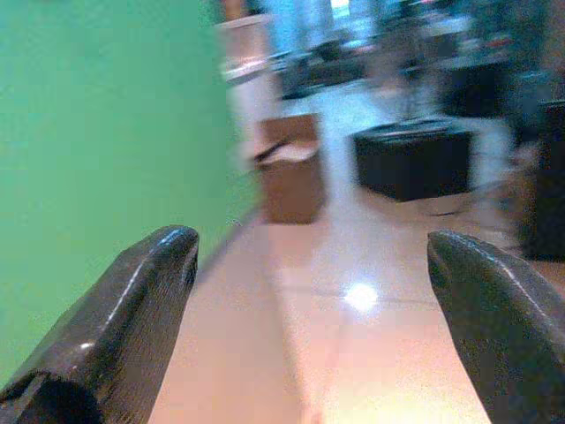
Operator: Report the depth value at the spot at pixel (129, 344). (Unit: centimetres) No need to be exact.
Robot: 6 cm
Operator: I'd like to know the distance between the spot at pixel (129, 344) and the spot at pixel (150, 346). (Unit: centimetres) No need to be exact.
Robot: 1 cm
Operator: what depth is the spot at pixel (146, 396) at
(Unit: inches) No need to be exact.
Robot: 3 in
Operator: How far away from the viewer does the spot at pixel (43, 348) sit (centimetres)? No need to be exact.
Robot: 6 cm
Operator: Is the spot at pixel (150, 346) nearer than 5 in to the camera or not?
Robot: Yes
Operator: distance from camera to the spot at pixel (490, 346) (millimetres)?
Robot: 73 mm
